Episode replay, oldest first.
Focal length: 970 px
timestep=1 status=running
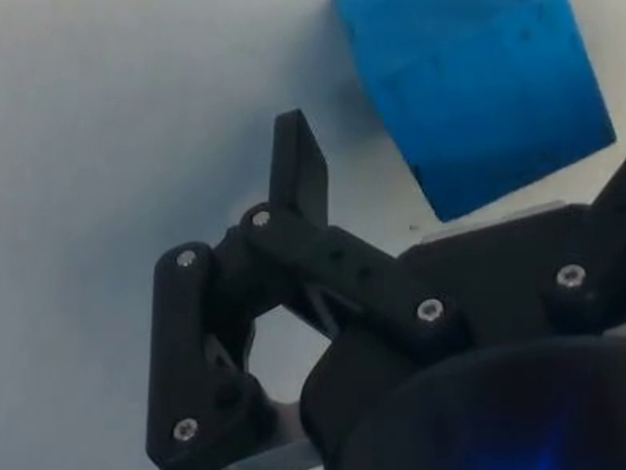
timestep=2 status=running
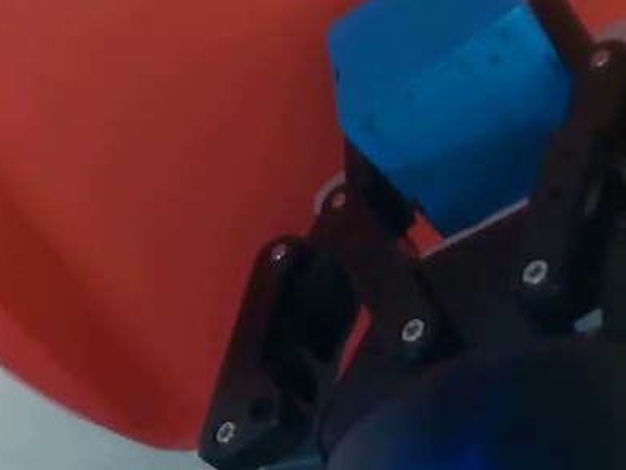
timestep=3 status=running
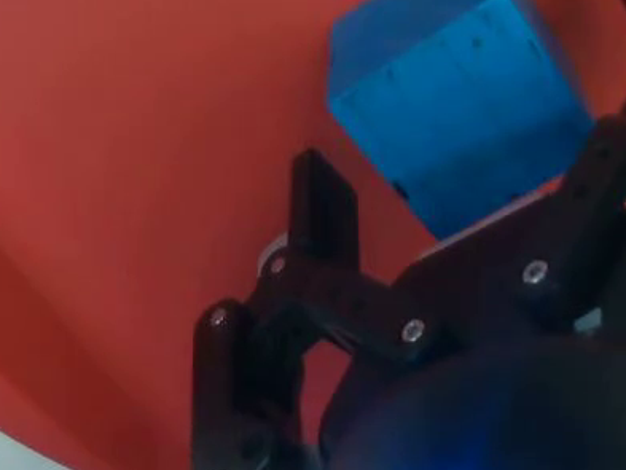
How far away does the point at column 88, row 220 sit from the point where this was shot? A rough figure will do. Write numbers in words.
Thirty centimetres.
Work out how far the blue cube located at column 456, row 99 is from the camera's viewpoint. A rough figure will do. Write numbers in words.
Twenty-two centimetres.
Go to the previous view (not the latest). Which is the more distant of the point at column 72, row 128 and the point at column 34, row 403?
The point at column 34, row 403.
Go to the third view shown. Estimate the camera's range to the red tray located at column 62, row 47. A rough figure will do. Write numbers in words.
Twenty-seven centimetres.
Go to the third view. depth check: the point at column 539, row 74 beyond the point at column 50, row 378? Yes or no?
No.
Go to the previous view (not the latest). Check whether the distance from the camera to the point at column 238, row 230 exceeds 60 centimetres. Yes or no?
No.
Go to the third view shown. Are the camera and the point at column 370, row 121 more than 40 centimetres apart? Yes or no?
No.
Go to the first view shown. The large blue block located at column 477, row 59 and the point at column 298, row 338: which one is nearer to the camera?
The large blue block located at column 477, row 59.
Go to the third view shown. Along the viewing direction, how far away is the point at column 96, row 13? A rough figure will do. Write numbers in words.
Twenty-six centimetres.
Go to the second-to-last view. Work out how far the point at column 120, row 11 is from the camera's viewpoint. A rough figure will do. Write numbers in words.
Twenty-nine centimetres.
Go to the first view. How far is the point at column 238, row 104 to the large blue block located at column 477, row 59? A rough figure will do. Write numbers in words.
Eight centimetres.
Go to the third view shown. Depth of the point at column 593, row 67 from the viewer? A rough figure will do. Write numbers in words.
Twenty-seven centimetres.
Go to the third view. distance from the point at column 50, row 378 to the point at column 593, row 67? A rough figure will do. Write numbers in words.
Nineteen centimetres.
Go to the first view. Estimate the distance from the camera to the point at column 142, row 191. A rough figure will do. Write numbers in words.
Twenty-nine centimetres.
